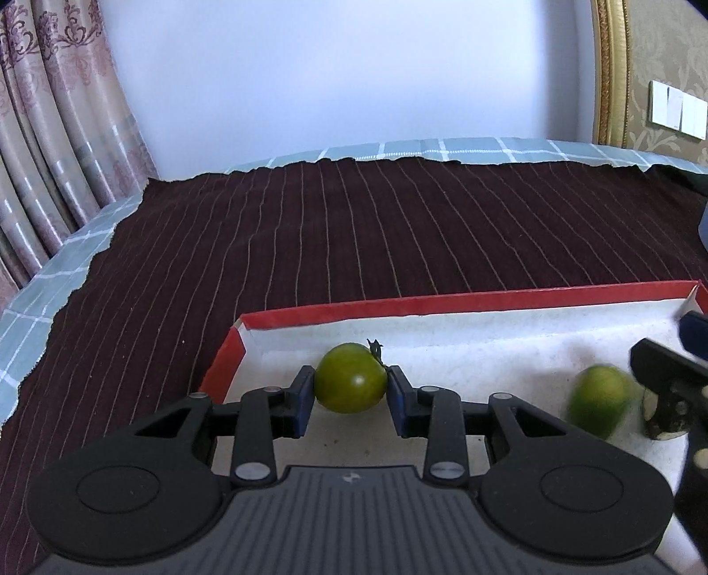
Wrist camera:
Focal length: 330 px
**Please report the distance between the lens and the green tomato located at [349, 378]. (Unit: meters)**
roughly 0.134 meters

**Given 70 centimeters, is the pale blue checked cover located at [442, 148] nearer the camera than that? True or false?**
true

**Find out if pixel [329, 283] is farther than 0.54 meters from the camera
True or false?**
false

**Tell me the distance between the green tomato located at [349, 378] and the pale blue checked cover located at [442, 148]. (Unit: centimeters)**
roughly 39.6 centimeters

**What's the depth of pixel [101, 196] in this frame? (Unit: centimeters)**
roughly 76.2 centimeters

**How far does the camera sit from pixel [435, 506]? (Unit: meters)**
roughly 0.048 meters

